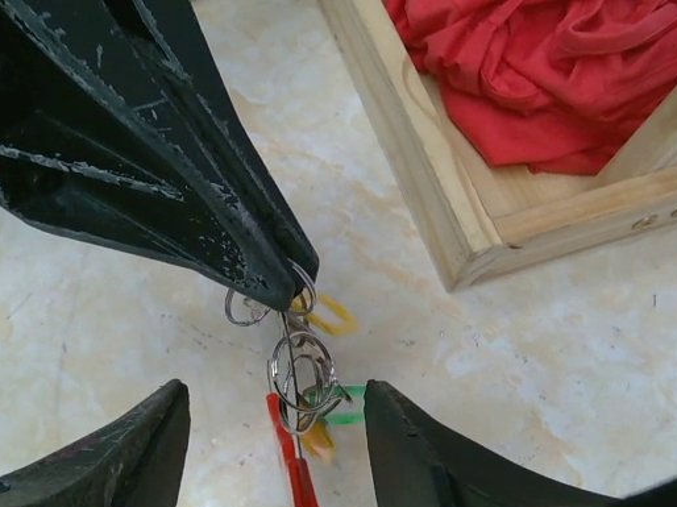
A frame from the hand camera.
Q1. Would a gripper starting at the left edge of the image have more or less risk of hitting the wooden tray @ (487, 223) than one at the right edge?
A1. Less

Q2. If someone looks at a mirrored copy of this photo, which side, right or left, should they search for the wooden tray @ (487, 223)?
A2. Left

